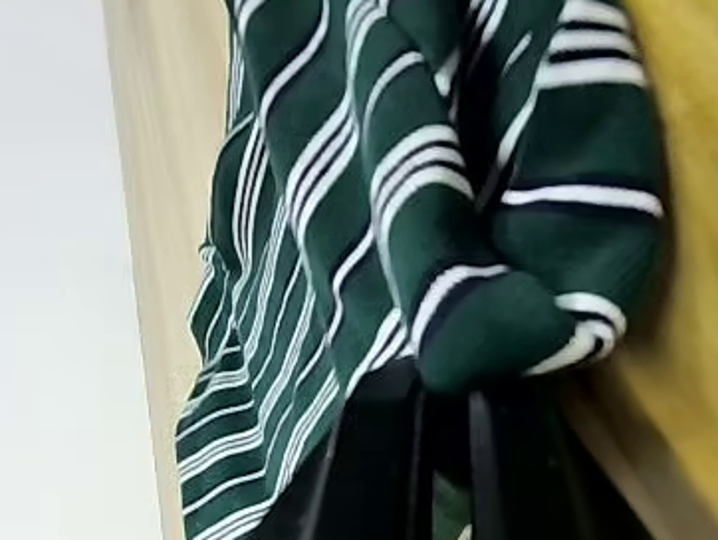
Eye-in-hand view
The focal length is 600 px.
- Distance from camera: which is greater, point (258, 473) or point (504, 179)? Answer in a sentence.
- Point (258, 473) is the farther one.
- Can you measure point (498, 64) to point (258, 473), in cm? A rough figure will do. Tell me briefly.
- ~17 centimetres
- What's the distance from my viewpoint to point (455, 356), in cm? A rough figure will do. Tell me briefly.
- Close to 7 centimetres.
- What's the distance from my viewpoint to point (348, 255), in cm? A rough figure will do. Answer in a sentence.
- It's roughly 14 centimetres from the lens.
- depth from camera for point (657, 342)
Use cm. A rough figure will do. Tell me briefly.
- Looks like 8 centimetres.
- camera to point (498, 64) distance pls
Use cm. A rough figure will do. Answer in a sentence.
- It's roughly 9 centimetres from the lens.
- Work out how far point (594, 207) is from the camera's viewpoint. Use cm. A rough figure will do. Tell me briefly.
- Roughly 7 centimetres from the viewpoint.
